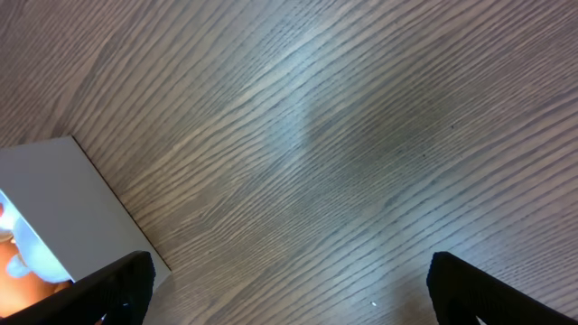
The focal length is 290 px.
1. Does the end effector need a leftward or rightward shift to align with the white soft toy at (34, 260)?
Pretty sure it's left.
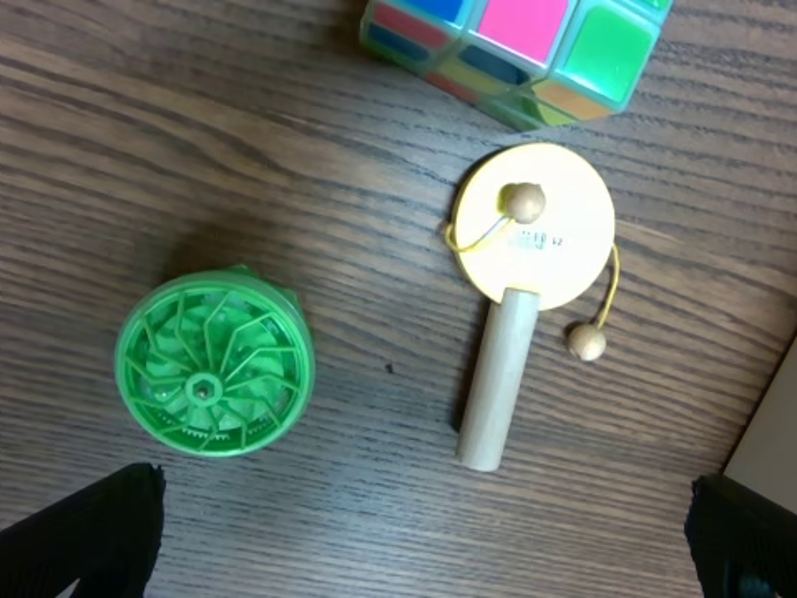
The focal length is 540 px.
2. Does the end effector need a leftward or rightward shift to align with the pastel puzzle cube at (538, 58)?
Pretty sure it's right.
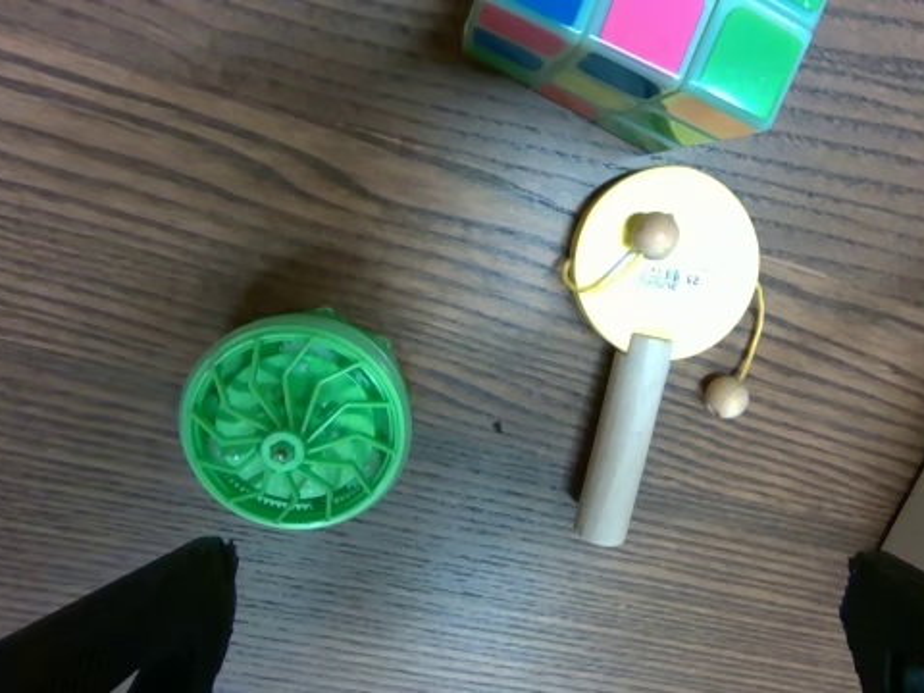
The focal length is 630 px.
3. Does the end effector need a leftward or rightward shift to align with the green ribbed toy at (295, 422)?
Pretty sure it's left.
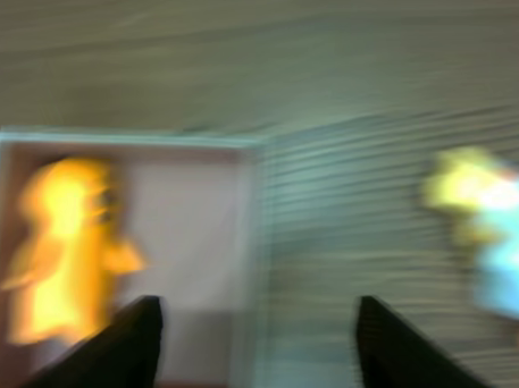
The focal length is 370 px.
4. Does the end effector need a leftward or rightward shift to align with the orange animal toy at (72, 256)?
Pretty sure it's left.
